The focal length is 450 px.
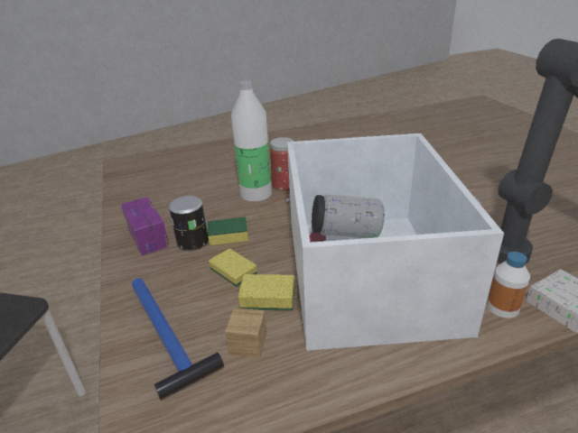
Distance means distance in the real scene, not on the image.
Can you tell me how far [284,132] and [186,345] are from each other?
1.015 meters

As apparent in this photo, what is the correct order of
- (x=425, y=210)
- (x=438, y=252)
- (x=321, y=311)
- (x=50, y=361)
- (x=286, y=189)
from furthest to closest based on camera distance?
(x=50, y=361) → (x=286, y=189) → (x=425, y=210) → (x=321, y=311) → (x=438, y=252)

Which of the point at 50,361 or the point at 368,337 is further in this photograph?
the point at 50,361

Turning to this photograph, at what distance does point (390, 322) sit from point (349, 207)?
9.85 inches

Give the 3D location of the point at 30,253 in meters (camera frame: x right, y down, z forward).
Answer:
(-1.447, 0.205, 2.507)

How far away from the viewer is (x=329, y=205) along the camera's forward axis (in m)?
0.894

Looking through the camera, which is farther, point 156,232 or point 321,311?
point 156,232

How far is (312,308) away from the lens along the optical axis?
0.724 m

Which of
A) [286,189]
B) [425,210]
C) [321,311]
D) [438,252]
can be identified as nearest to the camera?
[438,252]

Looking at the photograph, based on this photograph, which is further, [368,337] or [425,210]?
[425,210]

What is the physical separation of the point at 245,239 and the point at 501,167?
31.68 inches

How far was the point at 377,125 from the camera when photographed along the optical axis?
1651 millimetres

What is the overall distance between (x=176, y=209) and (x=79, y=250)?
1795 mm

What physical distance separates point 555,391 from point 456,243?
1.329 metres

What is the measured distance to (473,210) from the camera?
73.6 centimetres

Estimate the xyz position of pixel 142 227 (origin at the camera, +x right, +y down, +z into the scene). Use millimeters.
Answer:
(-327, 25, 999)

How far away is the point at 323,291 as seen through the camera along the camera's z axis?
706 millimetres

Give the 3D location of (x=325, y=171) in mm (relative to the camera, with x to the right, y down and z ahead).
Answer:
(84, -103, 1029)

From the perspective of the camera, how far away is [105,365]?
767mm

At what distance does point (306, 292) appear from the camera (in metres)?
0.705

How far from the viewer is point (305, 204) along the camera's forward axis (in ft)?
3.515

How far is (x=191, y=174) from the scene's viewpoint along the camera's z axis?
1.378m

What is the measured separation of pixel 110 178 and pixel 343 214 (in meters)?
0.828
